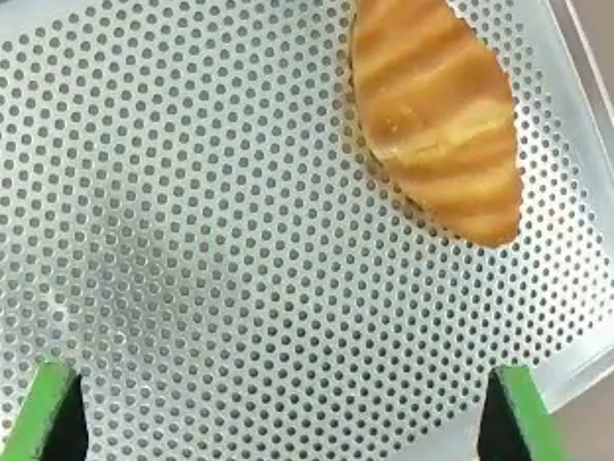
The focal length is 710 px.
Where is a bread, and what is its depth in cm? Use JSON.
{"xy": [433, 97], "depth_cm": 30.1}
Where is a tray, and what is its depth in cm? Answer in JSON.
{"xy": [48, 201], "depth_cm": 30.5}
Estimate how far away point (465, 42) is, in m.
0.31
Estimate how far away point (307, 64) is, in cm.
33.5
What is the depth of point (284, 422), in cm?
32.7
